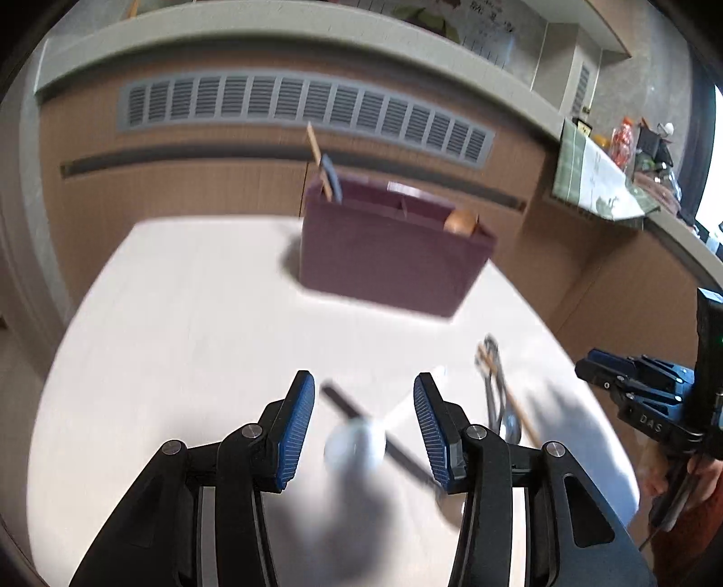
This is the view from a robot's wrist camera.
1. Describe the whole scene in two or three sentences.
A pale table with rounded corners stands in front of wood-toned cabinets, with a dark purple divided container and several loose utensils on it. Black gripper fingers with blue ridged pads reach in from the bottom, and another black gripper device is held at the right edge. A cluttered counter runs along the right side in the background.
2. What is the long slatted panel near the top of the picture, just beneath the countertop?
A vent grille
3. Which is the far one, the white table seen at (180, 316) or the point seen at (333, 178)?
the point seen at (333, 178)
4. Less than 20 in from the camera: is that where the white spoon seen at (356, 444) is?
yes
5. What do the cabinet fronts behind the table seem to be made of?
Wood or wood-look laminate
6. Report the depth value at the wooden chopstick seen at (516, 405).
9.0 in
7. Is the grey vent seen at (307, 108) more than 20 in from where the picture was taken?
no
